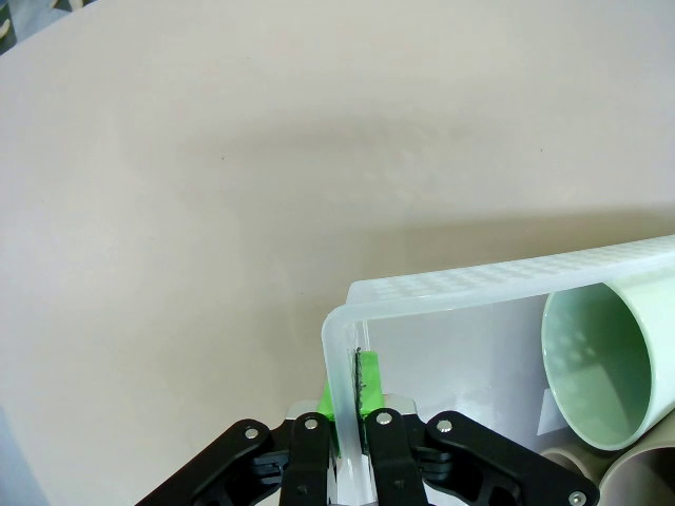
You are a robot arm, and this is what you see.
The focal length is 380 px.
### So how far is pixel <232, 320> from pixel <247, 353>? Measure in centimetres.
2.2

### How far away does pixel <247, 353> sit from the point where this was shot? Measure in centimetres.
22.4

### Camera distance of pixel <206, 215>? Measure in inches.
8.3

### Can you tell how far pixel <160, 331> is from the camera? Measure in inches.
9.0

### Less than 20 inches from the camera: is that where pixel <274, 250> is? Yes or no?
Yes

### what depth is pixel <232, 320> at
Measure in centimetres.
22.1

